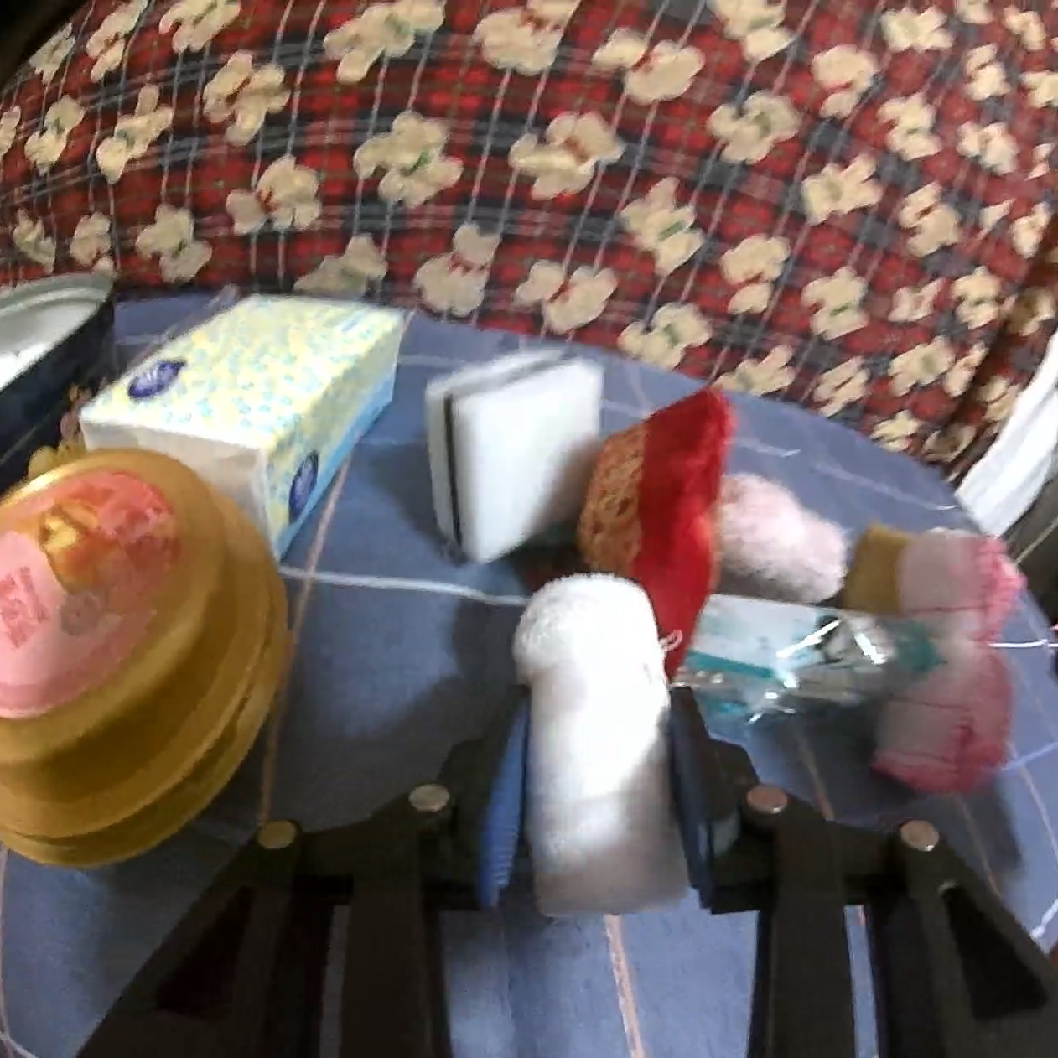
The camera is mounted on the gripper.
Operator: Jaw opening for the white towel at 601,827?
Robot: approx. 3.0 centimetres
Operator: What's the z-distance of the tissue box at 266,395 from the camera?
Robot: approx. 13.3 centimetres
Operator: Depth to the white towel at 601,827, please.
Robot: approx. 9.1 centimetres
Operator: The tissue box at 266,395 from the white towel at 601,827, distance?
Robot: approx. 15.7 centimetres
